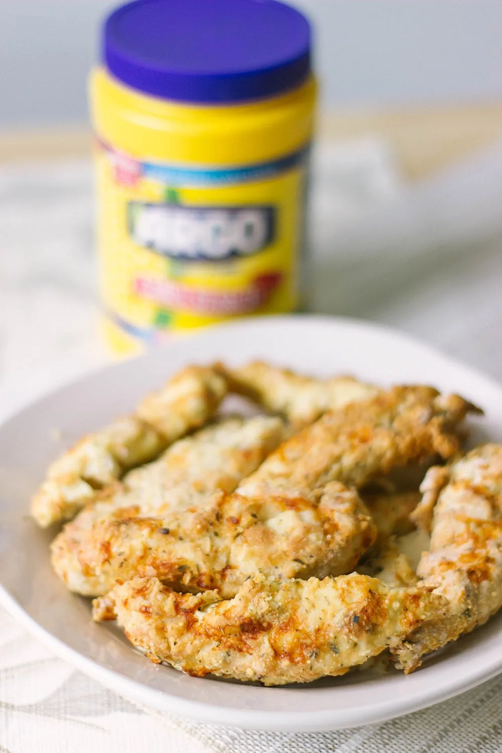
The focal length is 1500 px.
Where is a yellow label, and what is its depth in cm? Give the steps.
Pixel: (196, 244)
Opposite edges: (101, 268), (302, 217)
Span in pixels = sqrt((302 - 101)**2 + (268 - 217)**2) = 207 px
True span ~ 8.6 cm
Distance = focal length * true span / span in pixels = 1500 * 8.6 / 207 = 62.3 cm
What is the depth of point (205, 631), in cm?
45.7
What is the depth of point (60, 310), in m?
0.706
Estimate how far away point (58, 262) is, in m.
0.741
